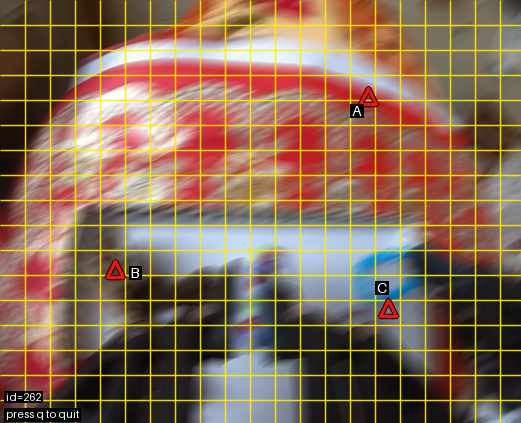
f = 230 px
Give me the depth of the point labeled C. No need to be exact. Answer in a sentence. I'd say 7 in.
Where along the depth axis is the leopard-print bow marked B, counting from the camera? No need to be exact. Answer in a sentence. I'd estimate 5 in.
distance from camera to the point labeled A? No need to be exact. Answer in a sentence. The camera is 11 in from the point labeled A.
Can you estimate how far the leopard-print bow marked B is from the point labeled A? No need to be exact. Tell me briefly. Straight line: 14 in.
